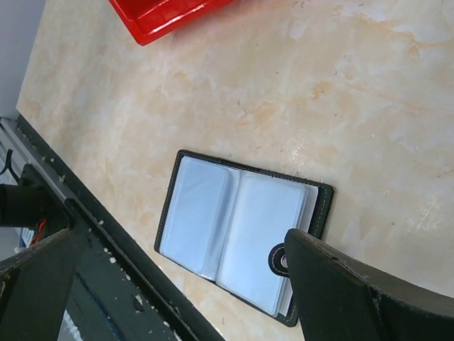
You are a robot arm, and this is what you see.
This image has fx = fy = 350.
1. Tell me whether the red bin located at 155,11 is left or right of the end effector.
Left
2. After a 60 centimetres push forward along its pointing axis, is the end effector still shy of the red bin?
No
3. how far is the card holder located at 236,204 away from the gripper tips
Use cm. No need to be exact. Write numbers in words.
Fourteen centimetres
